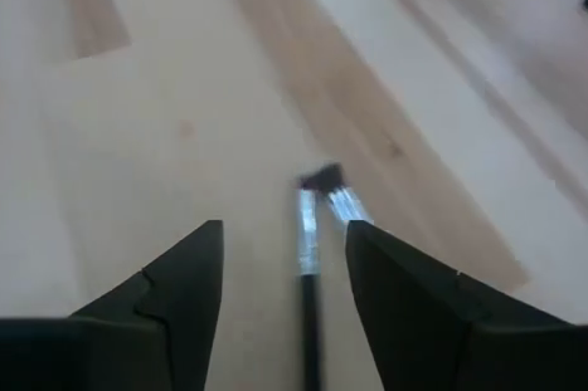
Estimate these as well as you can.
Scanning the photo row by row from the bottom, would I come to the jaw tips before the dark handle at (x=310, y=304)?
no
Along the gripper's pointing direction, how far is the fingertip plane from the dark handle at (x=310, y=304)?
0.008 m
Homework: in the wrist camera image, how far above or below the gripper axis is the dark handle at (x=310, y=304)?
0.028 m down
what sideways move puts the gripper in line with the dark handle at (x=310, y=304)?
0.007 m right
